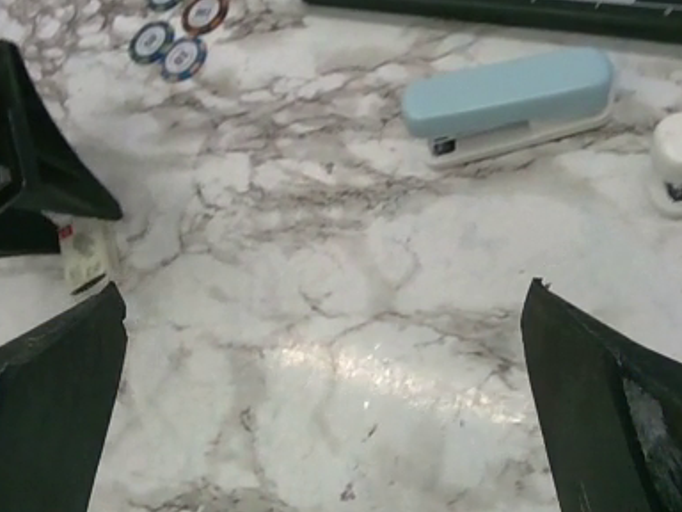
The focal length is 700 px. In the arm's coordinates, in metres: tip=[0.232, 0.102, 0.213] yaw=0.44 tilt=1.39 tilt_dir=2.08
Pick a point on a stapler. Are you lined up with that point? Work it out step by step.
Stapler: at (485, 111)
Spot straight below the gripper: (503, 456)
Gap right in the image ≈ 0.019 m (as if seen from straight overhead; perspective puts the point's pixel left of the landing spot)
Gap up in the image ≈ 0.155 m
Image right, in the arm's axes = (cos(yaw), sin(yaw)) = (cos(0.44), sin(0.44)) = (0.905, 0.426)
Image up, in the arm's axes = (-sin(yaw), cos(yaw)) = (-0.426, 0.905)
Move = gap right × image right + gap up × image up = 0.019 × (0.905, 0.426) + 0.155 × (-0.426, 0.905) = (-0.049, 0.148) m
Target = tip + move = (0.232, 0.102) + (-0.049, 0.148) = (0.183, 0.250) m
Distance to move = √((-0.049)² + 0.148²) = 0.156 m
Lined up (within 0.02 m)? 0.156 ≥ 0.02, so no
